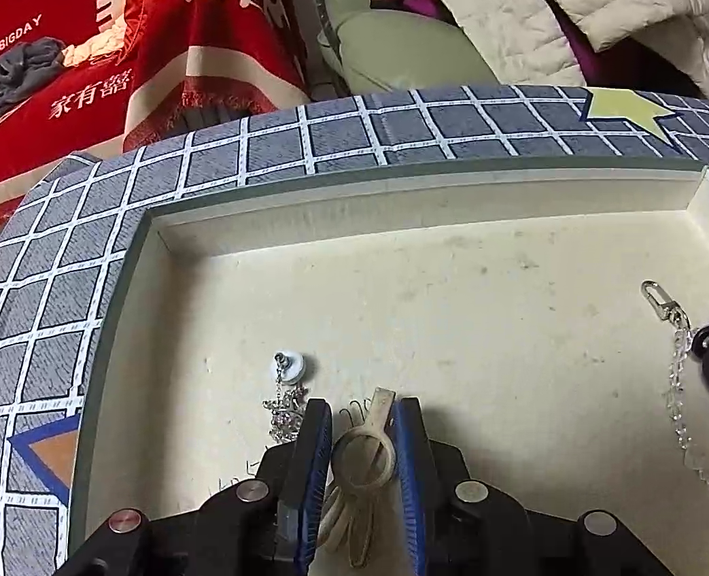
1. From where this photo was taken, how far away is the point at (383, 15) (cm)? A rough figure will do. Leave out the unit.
58
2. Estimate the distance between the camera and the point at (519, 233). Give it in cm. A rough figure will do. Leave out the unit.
18
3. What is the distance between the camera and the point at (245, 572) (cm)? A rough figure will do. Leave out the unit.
5
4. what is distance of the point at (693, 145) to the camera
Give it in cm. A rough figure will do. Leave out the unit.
24
